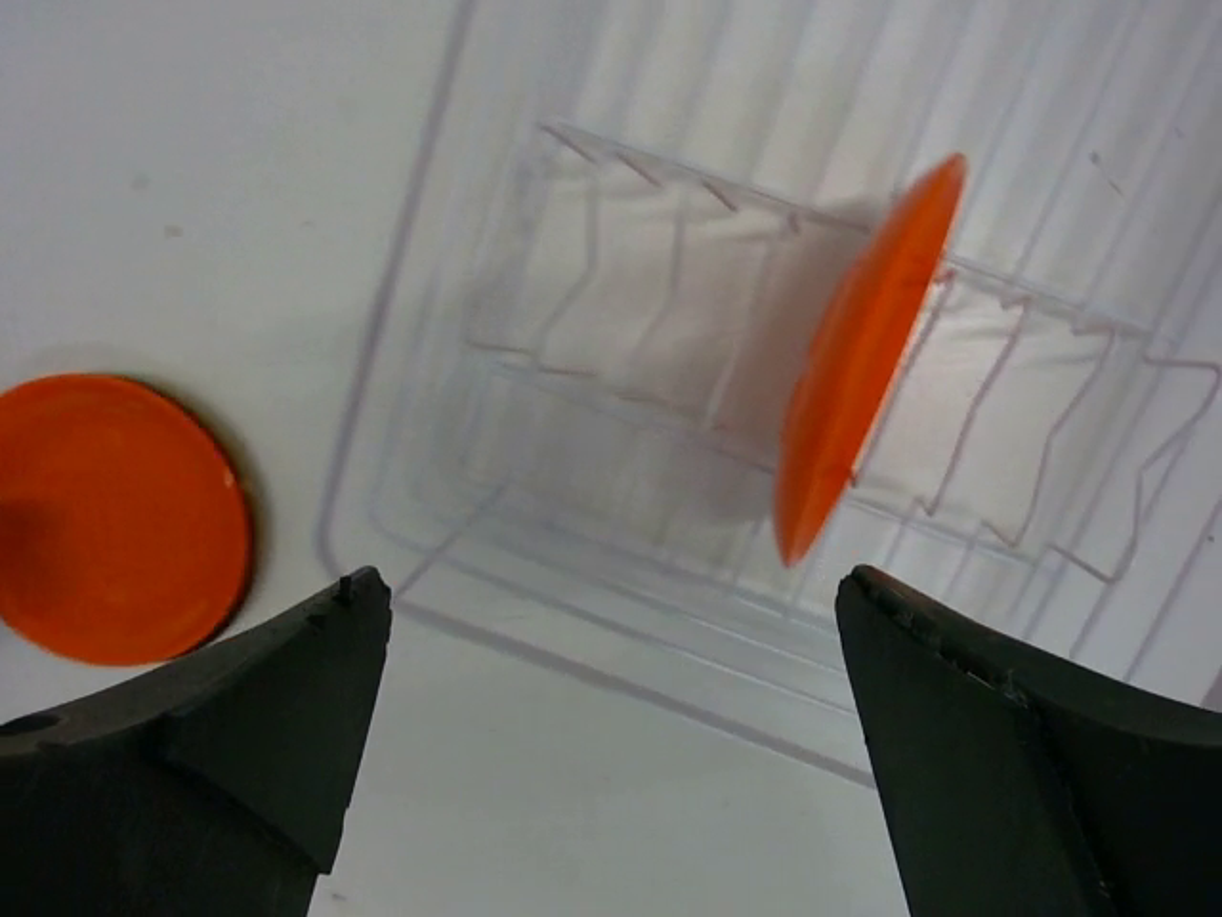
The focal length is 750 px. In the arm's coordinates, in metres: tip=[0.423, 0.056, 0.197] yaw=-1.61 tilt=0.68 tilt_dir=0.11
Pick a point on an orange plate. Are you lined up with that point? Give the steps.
Orange plate: at (125, 516)
Spot straight below the gripper: (665, 438)
Offset right in the picture ~ -0.280 m
Offset up in the picture ~ -0.042 m
Picture right, in the arm's axes = (cos(yaw), sin(yaw)) = (cos(-1.61), sin(-1.61)) = (-0.039, -0.999)
Picture up, in the arm's axes = (-sin(yaw), cos(yaw)) = (0.999, -0.039)
Move = offset right * picture right + offset up * picture up = -0.280 * (-0.039, -0.999) + (-0.042) * (0.999, -0.039) = (-0.031, 0.281) m
New position = tip + move = (0.423, 0.056) + (-0.031, 0.281) = (0.392, 0.337) m
Length of the move = sqrt((-0.031)**2 + 0.281**2) = 0.283 m
Lined up (within 0.02 m)? 0.283 >= 0.02, so no
